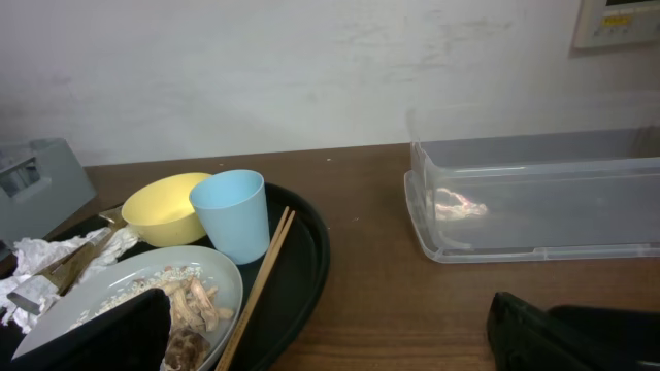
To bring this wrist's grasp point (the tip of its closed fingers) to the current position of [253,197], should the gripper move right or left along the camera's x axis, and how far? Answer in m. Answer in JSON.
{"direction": "left", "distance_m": 0.071}

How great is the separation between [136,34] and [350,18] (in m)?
0.357

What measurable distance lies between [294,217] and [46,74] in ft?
1.825

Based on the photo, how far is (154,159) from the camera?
26.50 inches

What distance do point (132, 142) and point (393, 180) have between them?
1.690 feet

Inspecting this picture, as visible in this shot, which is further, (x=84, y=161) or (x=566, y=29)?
(x=84, y=161)

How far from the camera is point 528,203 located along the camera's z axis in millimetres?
306

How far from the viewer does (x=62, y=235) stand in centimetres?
42.3

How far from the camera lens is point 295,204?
1.432 ft

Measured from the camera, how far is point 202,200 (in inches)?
13.90

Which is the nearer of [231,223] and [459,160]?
[231,223]

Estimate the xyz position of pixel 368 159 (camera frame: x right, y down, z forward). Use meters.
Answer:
(0.071, -0.043, 0.571)

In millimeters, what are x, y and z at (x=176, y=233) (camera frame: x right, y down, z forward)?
(-169, 55, 375)

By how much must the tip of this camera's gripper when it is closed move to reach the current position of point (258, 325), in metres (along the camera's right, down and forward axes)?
(-0.060, 0.090, 0.200)

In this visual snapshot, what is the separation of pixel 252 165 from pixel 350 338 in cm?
39.4

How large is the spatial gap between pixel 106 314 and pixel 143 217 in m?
0.390

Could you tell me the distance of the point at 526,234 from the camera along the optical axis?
32.8cm

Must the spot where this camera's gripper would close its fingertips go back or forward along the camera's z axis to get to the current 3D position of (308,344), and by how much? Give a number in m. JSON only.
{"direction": "forward", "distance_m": 0.181}

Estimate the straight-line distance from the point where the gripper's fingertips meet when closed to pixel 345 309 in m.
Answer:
0.223

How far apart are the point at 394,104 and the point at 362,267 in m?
0.331

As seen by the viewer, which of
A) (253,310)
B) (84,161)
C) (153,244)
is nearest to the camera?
(253,310)

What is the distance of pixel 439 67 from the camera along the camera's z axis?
542mm

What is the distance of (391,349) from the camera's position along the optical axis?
0.863 feet

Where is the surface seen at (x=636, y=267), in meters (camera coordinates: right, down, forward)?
(0.284, 0.076, 0.304)

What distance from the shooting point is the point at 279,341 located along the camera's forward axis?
0.832 feet

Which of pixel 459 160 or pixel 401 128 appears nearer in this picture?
pixel 459 160

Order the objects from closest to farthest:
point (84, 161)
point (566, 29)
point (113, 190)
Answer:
point (566, 29)
point (113, 190)
point (84, 161)
